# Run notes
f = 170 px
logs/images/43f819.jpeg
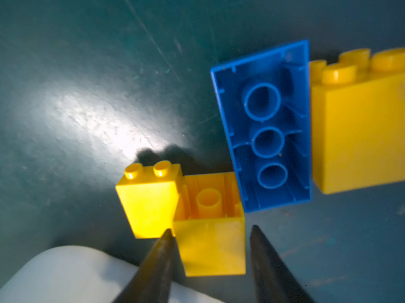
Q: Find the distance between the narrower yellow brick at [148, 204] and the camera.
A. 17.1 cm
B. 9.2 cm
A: B
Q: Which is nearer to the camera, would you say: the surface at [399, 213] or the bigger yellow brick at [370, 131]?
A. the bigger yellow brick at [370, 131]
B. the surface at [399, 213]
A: A
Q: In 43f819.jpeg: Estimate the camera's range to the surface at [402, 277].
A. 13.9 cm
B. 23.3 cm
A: A
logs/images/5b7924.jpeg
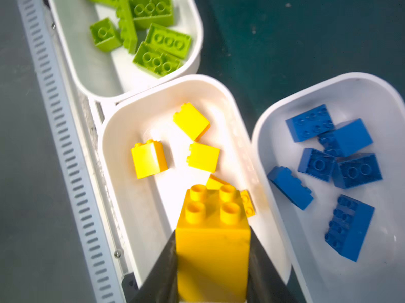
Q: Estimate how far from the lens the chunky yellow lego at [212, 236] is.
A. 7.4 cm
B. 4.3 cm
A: A
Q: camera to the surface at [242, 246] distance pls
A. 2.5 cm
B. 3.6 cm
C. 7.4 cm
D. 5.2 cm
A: C
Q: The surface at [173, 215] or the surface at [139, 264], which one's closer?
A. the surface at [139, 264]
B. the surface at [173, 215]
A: A
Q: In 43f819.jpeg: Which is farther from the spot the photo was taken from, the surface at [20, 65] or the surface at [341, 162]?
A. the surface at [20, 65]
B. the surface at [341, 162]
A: A
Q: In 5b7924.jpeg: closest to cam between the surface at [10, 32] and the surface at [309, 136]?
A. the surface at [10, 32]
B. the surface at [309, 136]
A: B
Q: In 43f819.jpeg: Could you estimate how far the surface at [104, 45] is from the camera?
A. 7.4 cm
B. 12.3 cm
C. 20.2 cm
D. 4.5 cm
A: A
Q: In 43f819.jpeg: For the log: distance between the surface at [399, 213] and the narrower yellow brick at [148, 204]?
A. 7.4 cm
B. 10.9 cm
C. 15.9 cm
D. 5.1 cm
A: C
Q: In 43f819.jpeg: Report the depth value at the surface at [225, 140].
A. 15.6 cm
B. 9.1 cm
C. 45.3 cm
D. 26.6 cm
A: B
